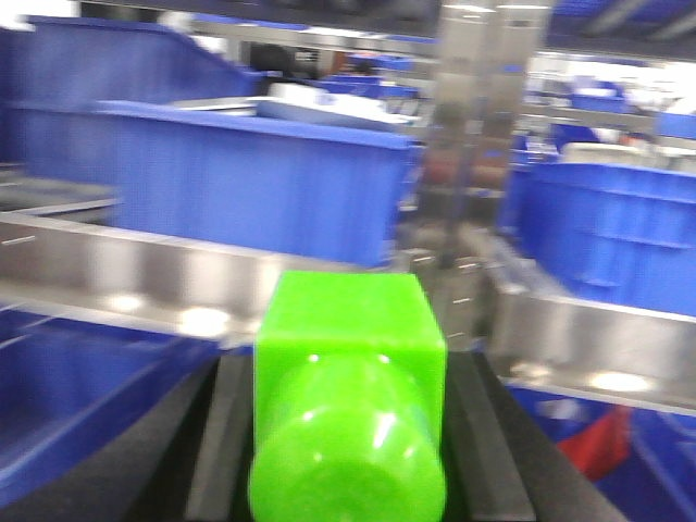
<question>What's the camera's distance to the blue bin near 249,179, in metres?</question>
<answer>It's about 0.610 m away.</answer>
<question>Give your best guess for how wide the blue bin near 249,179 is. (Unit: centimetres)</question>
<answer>About 14.7 cm.</answer>
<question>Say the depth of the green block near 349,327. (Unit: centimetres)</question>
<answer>Close to 9.1 cm.</answer>
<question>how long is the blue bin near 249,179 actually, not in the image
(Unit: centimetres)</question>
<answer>About 34.1 cm.</answer>
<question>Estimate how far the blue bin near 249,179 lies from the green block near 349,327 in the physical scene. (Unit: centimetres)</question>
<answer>Around 53.5 cm.</answer>
